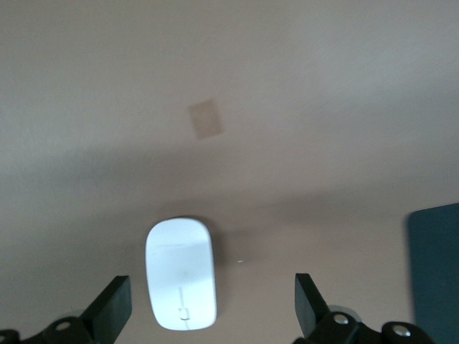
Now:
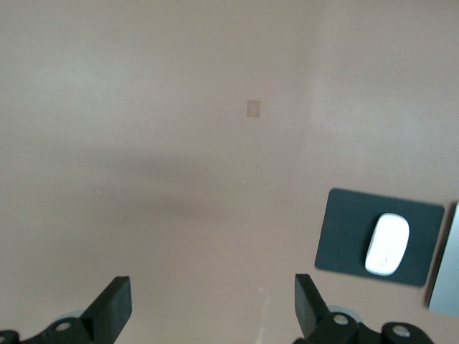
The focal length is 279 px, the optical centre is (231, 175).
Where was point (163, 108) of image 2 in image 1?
[31, 188]
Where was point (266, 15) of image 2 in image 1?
out of view
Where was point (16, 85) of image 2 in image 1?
out of view
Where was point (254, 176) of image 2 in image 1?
[255, 250]
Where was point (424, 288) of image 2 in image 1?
out of view
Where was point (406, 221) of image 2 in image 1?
out of view
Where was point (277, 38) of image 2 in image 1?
out of view
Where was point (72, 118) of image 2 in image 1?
out of view
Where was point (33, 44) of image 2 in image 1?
out of view
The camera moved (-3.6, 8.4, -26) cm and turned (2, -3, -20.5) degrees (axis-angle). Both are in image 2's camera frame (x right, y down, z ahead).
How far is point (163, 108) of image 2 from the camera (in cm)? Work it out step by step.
Match in image 1: (31, 188)
Lens distortion: small
Corrected for the turn = (31, 188) rotated by (-2, 3, 20.5) degrees = (58, 131)
Parallax in x = 58 - 163 = -105 px
Pixels from centre = 58 - 231 = -173 px
Depth = (focal length × move right - pixels from centre × move ahead) / parallax = (279 × (-3.6) - (-173) × (-26)) / (-105) = (-1004.4 - 4498) / (-105) = -5502.4 / (-105) = 52.4 cm
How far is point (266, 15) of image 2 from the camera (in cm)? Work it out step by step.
Match in image 1: out of view, so can't triangulate
Depth by eye ≈ 48.6 cm
